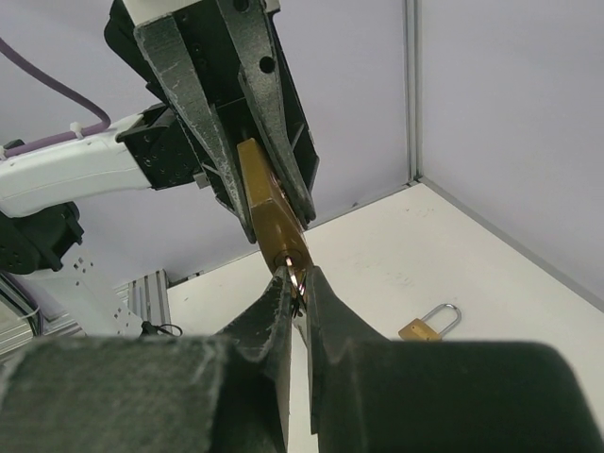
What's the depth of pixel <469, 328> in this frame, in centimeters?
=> I'd estimate 63.1 centimeters.
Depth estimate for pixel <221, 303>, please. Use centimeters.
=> 79.1 centimeters.
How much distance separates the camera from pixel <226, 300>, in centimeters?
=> About 79.2 centimeters from the camera.
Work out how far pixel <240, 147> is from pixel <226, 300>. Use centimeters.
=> About 67.3 centimeters apart.
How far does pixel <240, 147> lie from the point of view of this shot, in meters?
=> Around 0.161 meters.
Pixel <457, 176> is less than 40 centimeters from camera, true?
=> No.
